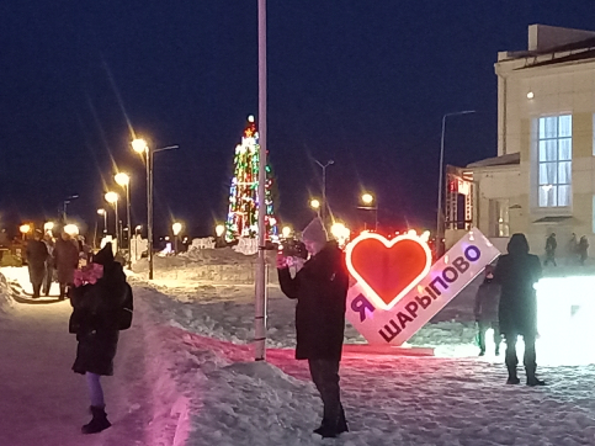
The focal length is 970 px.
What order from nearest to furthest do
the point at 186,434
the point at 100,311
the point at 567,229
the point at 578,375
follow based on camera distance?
1. the point at 186,434
2. the point at 100,311
3. the point at 578,375
4. the point at 567,229

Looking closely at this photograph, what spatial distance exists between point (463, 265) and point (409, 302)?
3.39 feet

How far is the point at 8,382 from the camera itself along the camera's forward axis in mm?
11840

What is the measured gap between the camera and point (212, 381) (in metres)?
10.1

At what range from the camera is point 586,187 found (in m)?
44.8

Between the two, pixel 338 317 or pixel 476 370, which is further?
pixel 476 370

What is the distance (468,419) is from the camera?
9.68m

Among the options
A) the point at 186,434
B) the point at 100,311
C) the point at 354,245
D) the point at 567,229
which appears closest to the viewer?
the point at 186,434

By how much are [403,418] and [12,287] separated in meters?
22.3

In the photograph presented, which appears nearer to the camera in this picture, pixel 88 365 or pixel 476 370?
pixel 88 365

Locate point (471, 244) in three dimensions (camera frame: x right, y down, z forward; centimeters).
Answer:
(272, 34, 1513)

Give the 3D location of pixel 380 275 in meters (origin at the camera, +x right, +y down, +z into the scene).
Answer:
(1.32, 0.84, 15.45)

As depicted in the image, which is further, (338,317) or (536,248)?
(536,248)

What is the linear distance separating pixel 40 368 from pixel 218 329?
670 cm

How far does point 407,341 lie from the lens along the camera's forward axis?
16944mm

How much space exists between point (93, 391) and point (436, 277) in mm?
7612

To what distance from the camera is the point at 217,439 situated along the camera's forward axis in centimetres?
760

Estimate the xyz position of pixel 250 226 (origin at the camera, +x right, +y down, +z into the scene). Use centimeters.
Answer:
(-303, 21, 6268)

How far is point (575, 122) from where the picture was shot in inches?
1775

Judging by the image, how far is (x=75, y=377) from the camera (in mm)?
12114

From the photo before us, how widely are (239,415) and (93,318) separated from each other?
1.68 metres

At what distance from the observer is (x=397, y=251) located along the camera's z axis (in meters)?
15.3

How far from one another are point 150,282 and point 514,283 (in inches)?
1147
